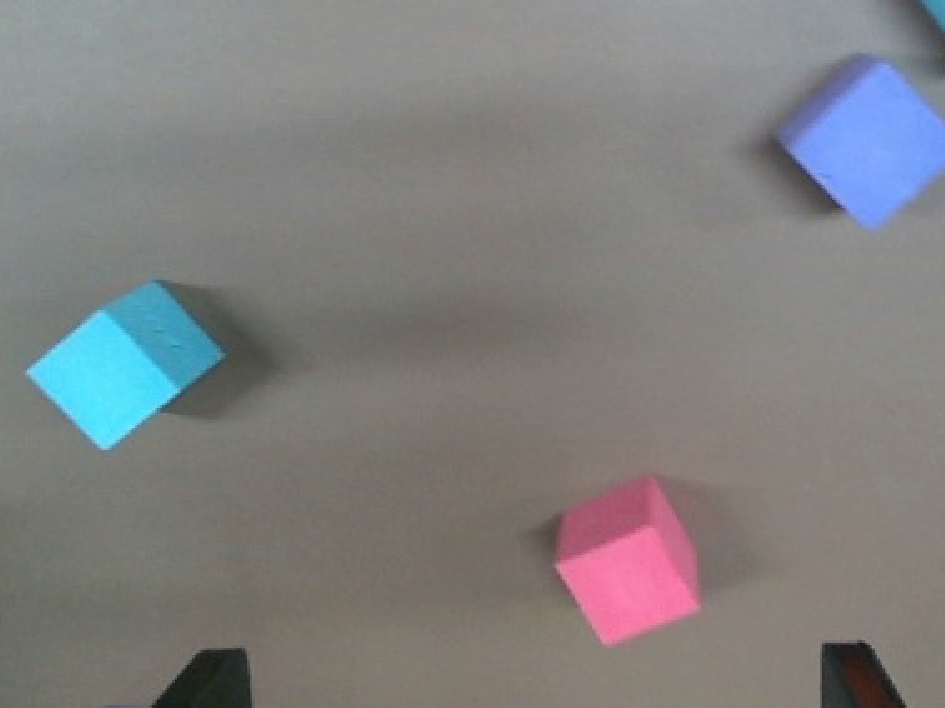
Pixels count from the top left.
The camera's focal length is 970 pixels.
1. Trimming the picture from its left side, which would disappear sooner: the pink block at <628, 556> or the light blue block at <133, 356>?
the light blue block
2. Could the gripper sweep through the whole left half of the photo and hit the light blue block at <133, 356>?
yes
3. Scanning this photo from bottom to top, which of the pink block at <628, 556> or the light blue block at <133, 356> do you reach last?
the light blue block
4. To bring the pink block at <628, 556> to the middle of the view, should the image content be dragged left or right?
left
